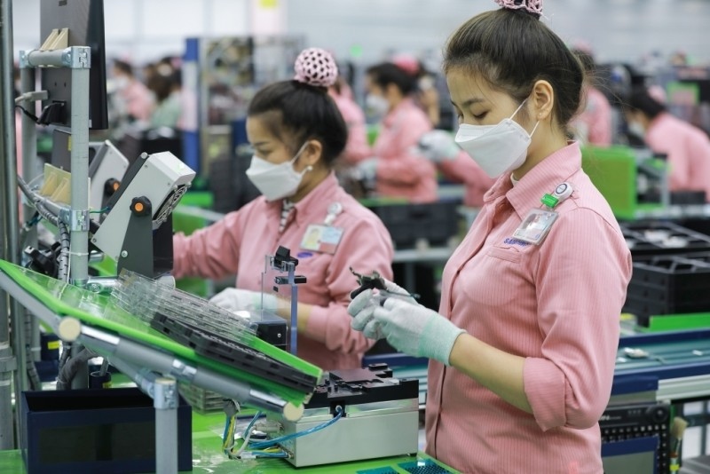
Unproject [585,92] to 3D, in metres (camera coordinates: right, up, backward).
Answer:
(0.49, 0.31, -2.01)

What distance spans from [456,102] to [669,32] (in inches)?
678

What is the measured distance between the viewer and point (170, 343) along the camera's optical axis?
60.2 inches

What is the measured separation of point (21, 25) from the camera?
15570 millimetres

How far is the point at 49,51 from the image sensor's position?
202 cm

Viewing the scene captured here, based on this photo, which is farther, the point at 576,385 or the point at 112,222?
the point at 112,222

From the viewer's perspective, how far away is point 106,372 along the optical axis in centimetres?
205

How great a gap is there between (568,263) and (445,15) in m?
15.1

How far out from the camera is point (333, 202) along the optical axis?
9.34 ft

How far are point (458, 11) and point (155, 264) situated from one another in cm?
1489

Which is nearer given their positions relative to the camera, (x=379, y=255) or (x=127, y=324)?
(x=127, y=324)

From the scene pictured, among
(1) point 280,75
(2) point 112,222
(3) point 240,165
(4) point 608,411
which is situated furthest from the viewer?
(1) point 280,75

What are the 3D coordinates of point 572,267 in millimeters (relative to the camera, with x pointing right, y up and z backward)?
(401, -56, -1724)

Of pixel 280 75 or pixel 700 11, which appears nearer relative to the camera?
pixel 280 75

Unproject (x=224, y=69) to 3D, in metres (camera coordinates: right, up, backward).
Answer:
(-1.13, 1.45, -8.12)

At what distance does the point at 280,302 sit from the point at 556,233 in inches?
27.7

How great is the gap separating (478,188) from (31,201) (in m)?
4.79

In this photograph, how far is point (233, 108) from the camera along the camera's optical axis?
812 centimetres

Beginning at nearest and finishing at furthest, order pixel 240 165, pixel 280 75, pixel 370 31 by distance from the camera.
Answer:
pixel 240 165, pixel 280 75, pixel 370 31

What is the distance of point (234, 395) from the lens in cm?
157

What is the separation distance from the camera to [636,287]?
3.38 m

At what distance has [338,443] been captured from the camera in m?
1.89

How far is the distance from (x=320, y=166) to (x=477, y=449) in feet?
4.05
